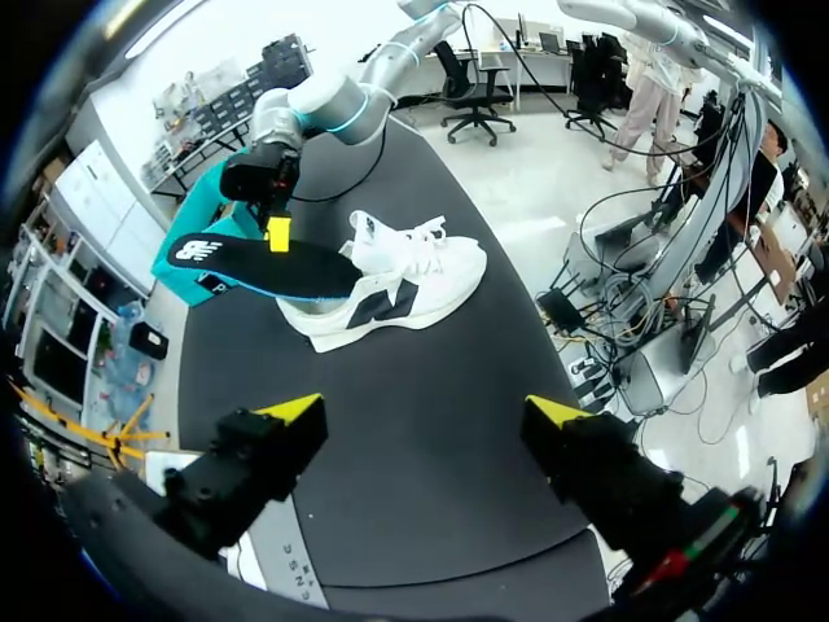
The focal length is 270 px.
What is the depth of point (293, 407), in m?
0.084
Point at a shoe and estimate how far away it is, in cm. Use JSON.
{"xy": [421, 272], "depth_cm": 34.4}
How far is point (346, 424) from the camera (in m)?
0.330
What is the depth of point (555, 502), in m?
0.238
